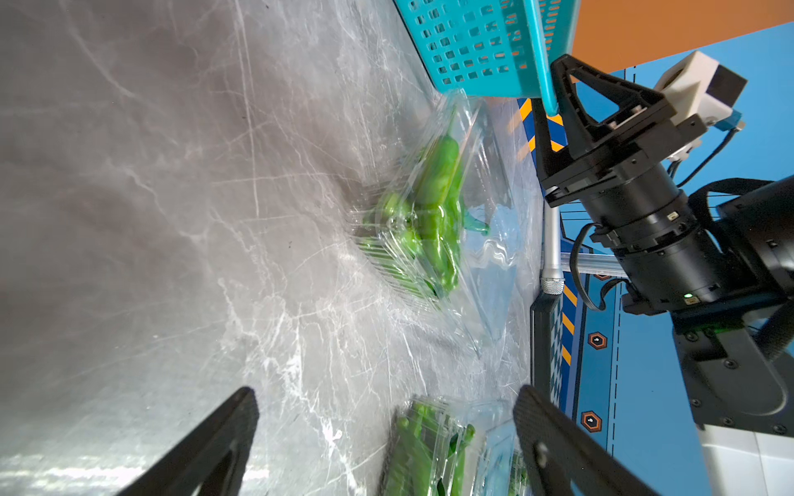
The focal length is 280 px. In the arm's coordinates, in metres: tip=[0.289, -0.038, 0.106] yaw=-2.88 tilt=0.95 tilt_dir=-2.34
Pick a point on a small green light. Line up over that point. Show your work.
Small green light: pixel (718, 329)
Spot straight below the gripper: (260, 336)
Error right in the picture: about 0.238 m
Error up in the picture: about -0.014 m (as if seen from straight overhead; perspective puts the point's pixel above the landing spot)
Picture right, in the arm's axes = (cos(yaw), sin(yaw)) = (cos(-2.88), sin(-2.88)) = (-0.966, -0.259)
Picture up, in the arm's axes = (-sin(yaw), cos(yaw)) = (0.259, -0.966)
Move = error right * picture right + error up * picture up = 0.238 * (-0.966, -0.259) + (-0.014) * (0.259, -0.966) = (-0.234, -0.048) m
Target = tip + move = (0.289, -0.038) + (-0.234, -0.048) = (0.055, -0.086) m
Distance to move = sqrt((-0.234)^2 + (-0.048)^2) = 0.239 m
Lined up before moving (within 0.02 m)? 0.239 >= 0.02, so no
